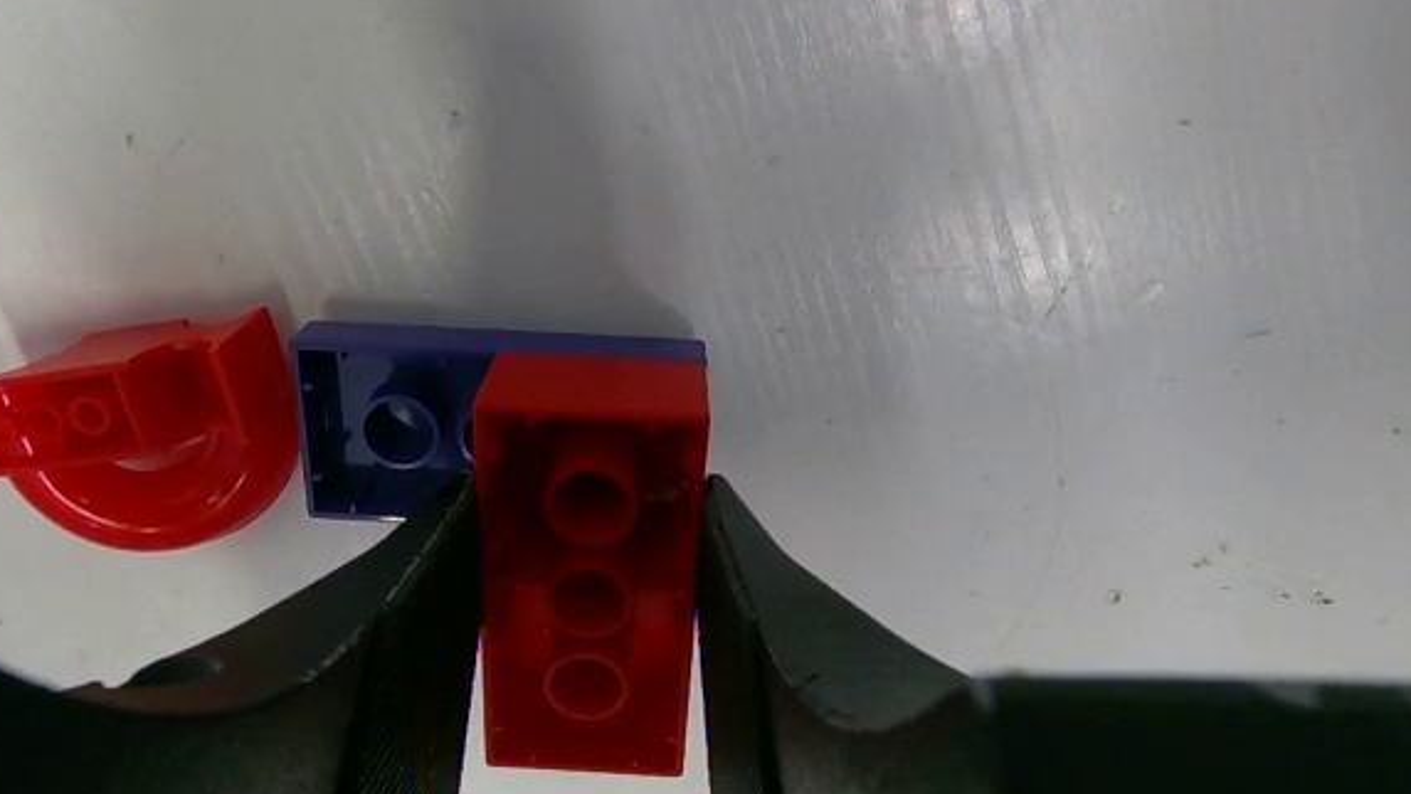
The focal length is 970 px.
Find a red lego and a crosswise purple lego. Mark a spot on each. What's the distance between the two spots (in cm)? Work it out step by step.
Red lego: at (590, 570), depth ≈ 13.8 cm
Crosswise purple lego: at (388, 435), depth ≈ 15.8 cm
Offset across the image ≈ 3.8 cm
Depth offset = 15.8 − 13.8 = 2.0 cm
Straight-line distance = √(offset across the image² + depth offset²) = √(3.8² + 2.0²) = 4.3 cm
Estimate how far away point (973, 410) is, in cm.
16.0
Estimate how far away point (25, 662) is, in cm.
19.0
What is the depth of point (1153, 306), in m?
0.152
